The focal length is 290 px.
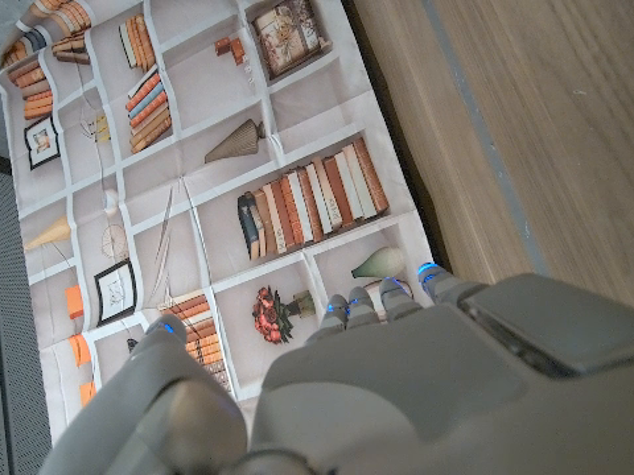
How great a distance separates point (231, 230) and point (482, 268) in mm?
398

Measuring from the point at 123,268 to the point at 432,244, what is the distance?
0.596 meters

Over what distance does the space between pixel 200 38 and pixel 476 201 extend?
0.612 m

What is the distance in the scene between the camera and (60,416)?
21.06 inches

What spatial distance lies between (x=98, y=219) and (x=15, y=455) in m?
1.065

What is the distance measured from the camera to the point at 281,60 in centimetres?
59.0

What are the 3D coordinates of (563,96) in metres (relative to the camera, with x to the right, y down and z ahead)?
(0.145, -0.076, 0.198)

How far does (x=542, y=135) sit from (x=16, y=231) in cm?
174.6

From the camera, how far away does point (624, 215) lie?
183 millimetres

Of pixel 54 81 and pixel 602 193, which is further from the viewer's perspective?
pixel 54 81

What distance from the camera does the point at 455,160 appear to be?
1.205 feet

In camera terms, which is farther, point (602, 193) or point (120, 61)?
point (120, 61)

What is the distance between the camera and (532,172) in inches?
9.63

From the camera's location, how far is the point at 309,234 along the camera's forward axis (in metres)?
0.508

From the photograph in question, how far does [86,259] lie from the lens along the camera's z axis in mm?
579

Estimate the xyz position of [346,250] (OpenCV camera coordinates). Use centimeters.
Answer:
(4.6, 2.0, 49.6)

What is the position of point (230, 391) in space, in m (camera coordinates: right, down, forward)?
(-0.157, 0.255, 0.500)

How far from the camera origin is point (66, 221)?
60.1 centimetres

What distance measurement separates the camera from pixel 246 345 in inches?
19.99

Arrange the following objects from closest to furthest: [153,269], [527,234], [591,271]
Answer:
[591,271] → [527,234] → [153,269]

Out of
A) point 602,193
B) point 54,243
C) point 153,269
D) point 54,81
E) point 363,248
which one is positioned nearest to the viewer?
point 602,193

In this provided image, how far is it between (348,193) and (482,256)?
8.62 inches
